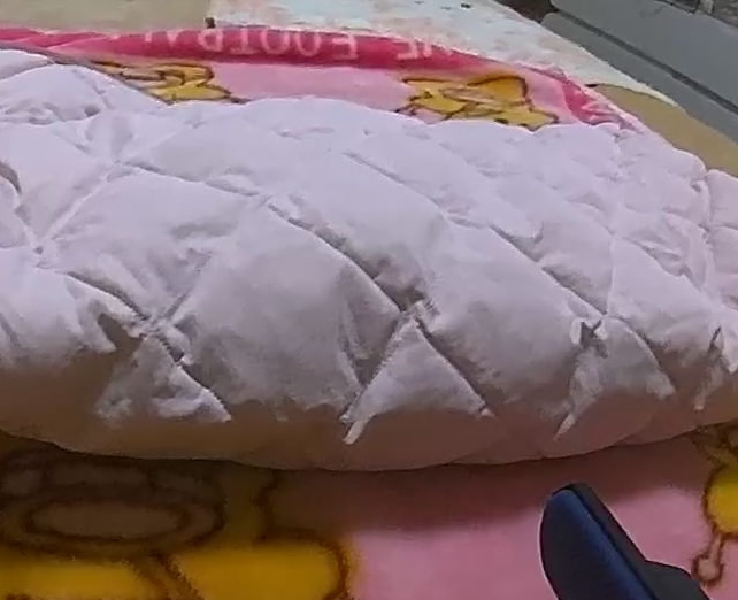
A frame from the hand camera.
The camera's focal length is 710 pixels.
Query: What depth would a depth sensor at the camera report for pixel (260, 585)?
[A] 107 millimeters
[B] 69 millimeters
[C] 165 millimeters
[D] 255 millimeters
Result: D
Query: Camera-wise, pixel (345, 177) or pixel (228, 229), which is closer?
[A] pixel (228, 229)
[B] pixel (345, 177)
Result: A
Query: Give the depth of pixel (692, 353) relative to the camera.
[A] 311 millimeters
[B] 164 millimeters
[C] 87 millimeters
Result: A
Query: Which is nearer to the camera, would you say: pixel (478, 345) or pixel (123, 291)?
[A] pixel (123, 291)
[B] pixel (478, 345)
Result: A
